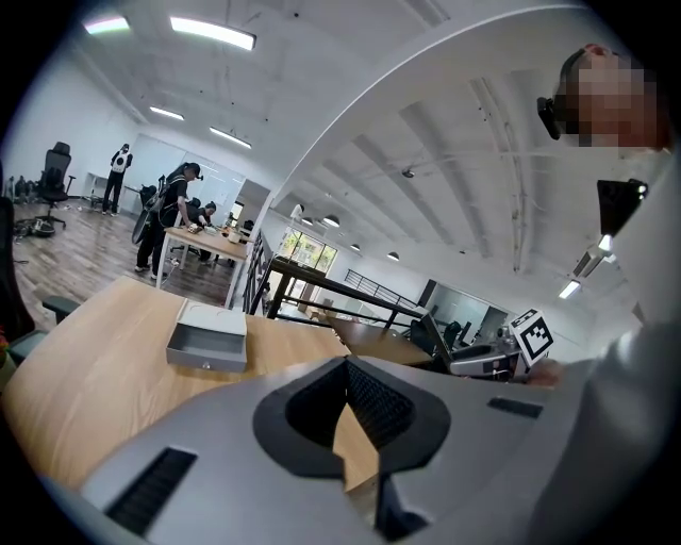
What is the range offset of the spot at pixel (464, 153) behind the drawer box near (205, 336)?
1.39 metres
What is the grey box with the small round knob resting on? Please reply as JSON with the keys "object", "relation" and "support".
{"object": "grey box", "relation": "on", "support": "wooden table"}
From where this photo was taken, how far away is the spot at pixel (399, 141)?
2.28 metres
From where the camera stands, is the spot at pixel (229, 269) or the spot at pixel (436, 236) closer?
the spot at pixel (229, 269)
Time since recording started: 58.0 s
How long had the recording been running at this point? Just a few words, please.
58.0 seconds
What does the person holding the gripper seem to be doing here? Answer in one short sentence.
They seem to be using a hand-held gripper at a wooden table with a small grey box on it.
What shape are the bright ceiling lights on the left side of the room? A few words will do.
Long, thin rectangles
